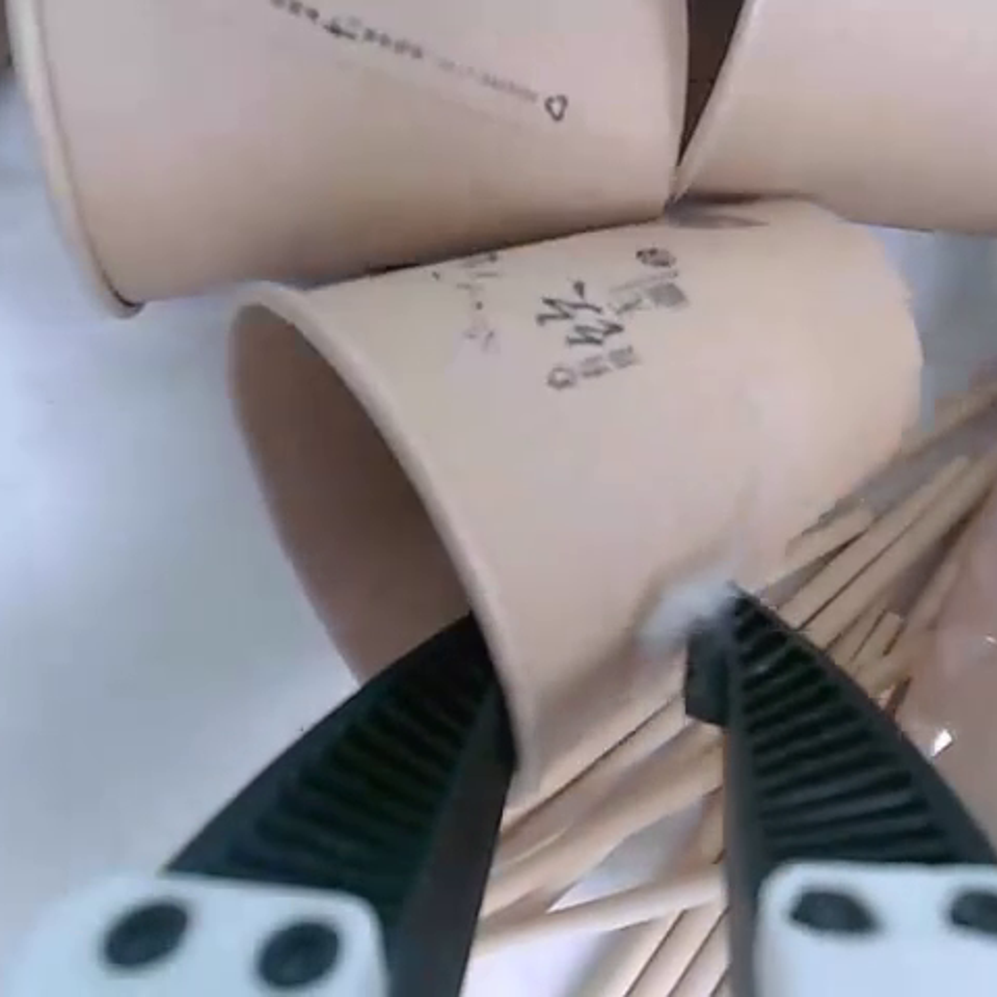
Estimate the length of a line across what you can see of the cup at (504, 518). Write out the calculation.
Actual size ≈ 10.2 cm
Edge pixels: (293, 557), (896, 446)
Size in pixels = sqrt((896 - 293)^2 + (557 - 446)^2) = 613 px
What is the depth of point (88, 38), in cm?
10.3
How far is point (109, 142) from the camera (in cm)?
10.9
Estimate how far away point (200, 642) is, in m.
0.167
